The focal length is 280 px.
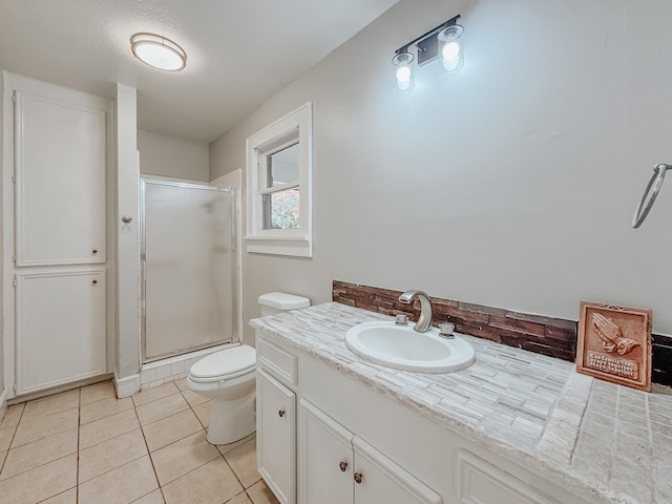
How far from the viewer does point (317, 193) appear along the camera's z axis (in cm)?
184

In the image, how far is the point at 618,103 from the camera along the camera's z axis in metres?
0.82

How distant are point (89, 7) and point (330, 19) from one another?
120 centimetres

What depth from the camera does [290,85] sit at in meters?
2.06

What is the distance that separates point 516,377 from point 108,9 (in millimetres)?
2364

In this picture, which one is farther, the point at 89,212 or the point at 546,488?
the point at 89,212

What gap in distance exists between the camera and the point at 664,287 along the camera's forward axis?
76 cm

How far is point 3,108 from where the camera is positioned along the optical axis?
187cm

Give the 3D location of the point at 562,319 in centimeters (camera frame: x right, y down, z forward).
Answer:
(74, 22, 91)

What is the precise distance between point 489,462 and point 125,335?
2.49 m

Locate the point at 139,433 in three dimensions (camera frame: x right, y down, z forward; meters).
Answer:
(-1.21, 1.11, 1.72)

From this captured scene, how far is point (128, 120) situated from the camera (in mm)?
2127

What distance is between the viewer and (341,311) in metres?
1.51

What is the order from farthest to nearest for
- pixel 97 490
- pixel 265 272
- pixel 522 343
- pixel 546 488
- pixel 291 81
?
1. pixel 265 272
2. pixel 291 81
3. pixel 97 490
4. pixel 522 343
5. pixel 546 488

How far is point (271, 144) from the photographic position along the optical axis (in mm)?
2346

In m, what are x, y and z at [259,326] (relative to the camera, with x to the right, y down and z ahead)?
(-0.34, 0.33, 1.24)

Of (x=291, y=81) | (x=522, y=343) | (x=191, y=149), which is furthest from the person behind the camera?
(x=191, y=149)

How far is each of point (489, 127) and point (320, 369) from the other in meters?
1.09

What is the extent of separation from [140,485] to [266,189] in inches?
79.4

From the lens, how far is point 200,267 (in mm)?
2607

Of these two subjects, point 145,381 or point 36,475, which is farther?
point 145,381

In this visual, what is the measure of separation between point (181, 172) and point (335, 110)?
7.56 ft

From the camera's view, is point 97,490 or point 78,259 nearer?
point 97,490
